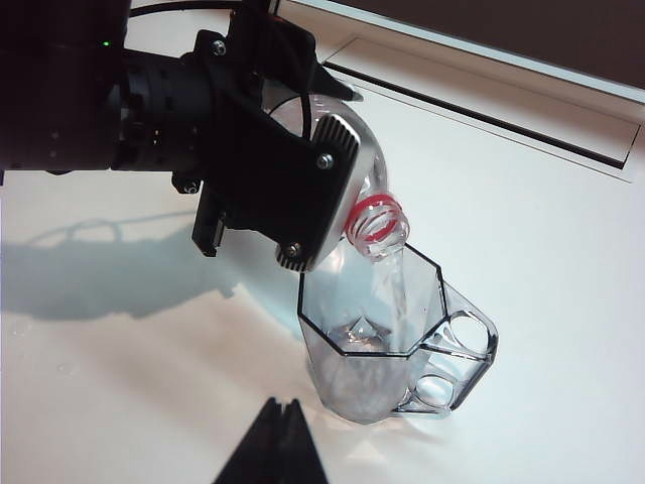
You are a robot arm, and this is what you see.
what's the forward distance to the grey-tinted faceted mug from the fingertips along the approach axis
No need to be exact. Roughly 10 cm.
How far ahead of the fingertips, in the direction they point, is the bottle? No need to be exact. 13 cm ahead.
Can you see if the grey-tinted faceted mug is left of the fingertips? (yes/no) No
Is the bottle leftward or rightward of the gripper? Going by the photo, right.
